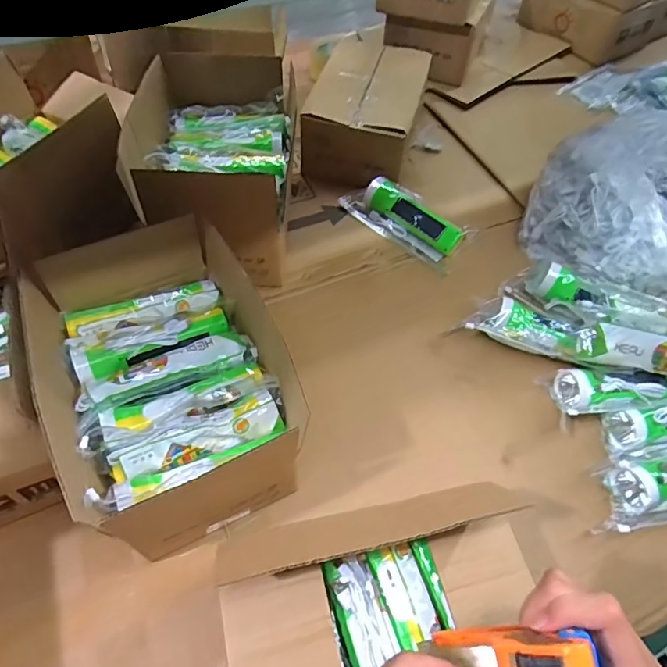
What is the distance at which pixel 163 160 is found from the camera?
2.392 feet

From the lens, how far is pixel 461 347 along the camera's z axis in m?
0.713

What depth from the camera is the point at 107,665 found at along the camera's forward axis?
487mm

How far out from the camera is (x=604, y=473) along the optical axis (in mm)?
620

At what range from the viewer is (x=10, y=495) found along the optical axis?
496mm

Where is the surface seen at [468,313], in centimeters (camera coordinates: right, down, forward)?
(19.4, -2.9, 72.9)

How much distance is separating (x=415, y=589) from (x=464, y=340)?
1.203ft

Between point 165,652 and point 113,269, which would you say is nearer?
point 165,652

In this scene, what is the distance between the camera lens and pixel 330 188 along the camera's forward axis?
0.913 meters

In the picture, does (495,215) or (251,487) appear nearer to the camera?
(251,487)

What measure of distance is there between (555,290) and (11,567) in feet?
2.495

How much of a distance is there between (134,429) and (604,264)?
0.691 m

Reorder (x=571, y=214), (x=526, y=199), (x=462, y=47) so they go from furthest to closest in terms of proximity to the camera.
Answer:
1. (x=462, y=47)
2. (x=526, y=199)
3. (x=571, y=214)

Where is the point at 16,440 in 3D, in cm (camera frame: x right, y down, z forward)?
(-30.4, 10.3, 48.5)

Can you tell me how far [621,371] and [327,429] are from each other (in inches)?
15.67

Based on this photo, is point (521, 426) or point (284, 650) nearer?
point (284, 650)

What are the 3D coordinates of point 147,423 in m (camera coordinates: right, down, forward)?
(-0.184, 0.089, 0.499)

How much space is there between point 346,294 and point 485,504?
0.387m

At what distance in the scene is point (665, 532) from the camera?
23.10 inches

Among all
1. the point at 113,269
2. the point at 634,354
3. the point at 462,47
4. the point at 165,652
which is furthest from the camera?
the point at 462,47

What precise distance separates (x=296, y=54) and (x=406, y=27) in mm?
247

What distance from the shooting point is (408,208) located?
82.6 cm

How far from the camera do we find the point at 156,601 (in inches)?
20.55
